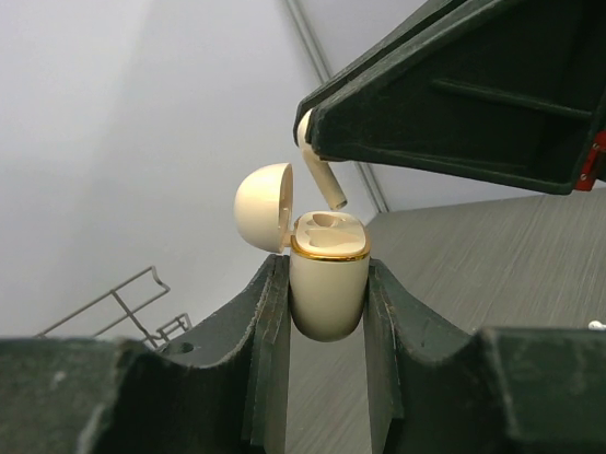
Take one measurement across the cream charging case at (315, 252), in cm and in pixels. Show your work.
Real size ~ 5.1 cm
Opposite edges: (263, 167), (358, 322)
Size in pixels = sqrt((358 - 263)**2 + (322 - 167)**2) = 182 px
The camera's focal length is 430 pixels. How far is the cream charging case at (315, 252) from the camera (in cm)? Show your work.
Distance from the camera = focal length * real size / size in pixels = 430 * 5.1 / 182 = 12.0 cm
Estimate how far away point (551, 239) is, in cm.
66.3
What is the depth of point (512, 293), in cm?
58.6
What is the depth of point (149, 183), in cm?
73.2
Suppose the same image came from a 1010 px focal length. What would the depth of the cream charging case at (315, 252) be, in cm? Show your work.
Distance from the camera = focal length * real size / size in pixels = 1010 * 5.1 / 182 = 28.3 cm
